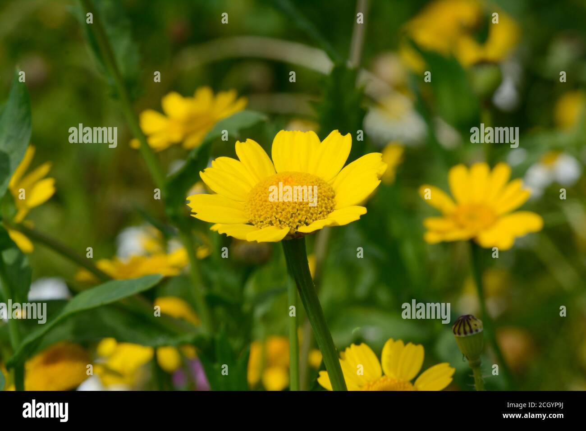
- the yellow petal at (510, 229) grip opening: 0.008 metres
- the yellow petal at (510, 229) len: 0.020 metres
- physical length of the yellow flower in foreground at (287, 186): 0.044 metres
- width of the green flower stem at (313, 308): 0.003 metres
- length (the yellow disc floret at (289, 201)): 0.020 metres
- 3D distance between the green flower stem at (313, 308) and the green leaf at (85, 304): 0.061 metres
